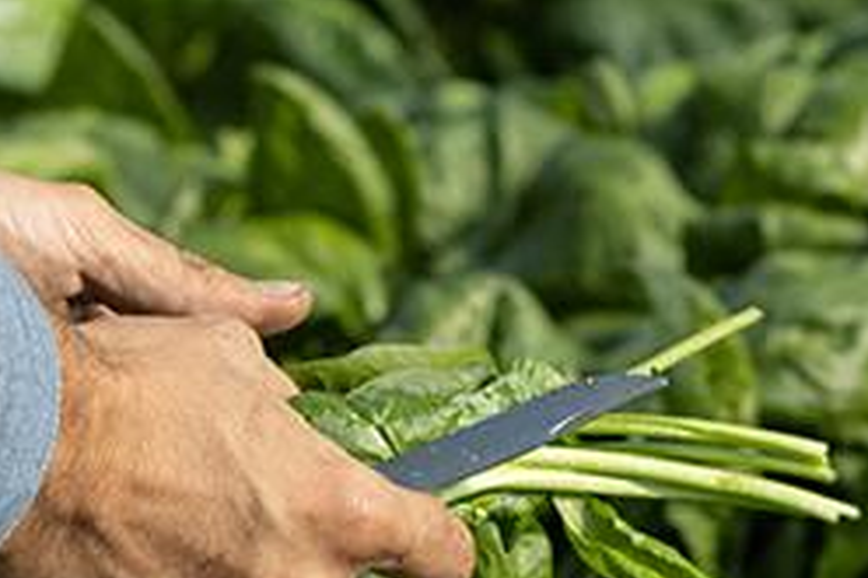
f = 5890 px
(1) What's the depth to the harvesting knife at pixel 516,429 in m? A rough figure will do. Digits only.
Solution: 1.7
